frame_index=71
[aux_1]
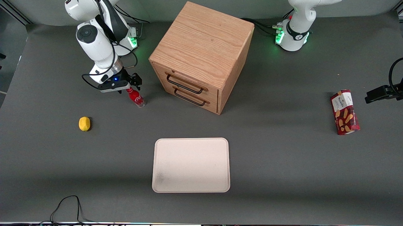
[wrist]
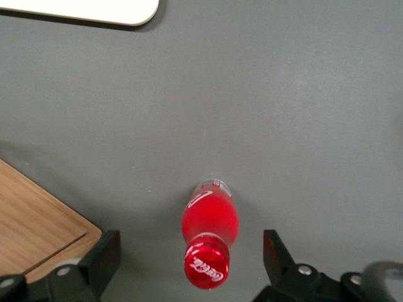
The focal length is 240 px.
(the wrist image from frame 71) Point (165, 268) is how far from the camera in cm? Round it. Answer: 33 centimeters
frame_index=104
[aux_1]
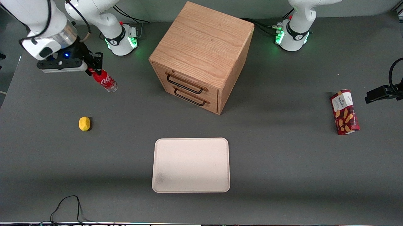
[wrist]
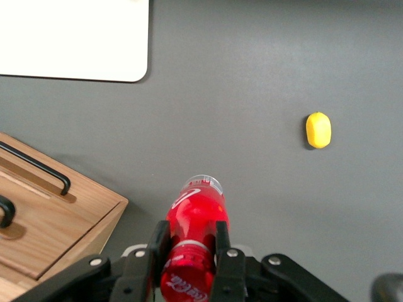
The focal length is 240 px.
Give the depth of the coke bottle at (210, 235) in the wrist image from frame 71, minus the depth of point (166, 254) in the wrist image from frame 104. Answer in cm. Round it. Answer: 2 centimeters
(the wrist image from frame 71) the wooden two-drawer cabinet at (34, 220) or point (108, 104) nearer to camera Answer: the wooden two-drawer cabinet at (34, 220)
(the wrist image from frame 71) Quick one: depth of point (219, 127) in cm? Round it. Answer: 32 centimeters
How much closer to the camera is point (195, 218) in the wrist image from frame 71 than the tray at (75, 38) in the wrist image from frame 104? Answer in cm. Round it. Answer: 33 centimeters
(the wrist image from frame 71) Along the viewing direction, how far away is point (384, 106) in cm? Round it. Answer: 32 centimeters
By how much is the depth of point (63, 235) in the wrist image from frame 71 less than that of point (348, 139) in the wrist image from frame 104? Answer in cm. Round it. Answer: 31 centimeters
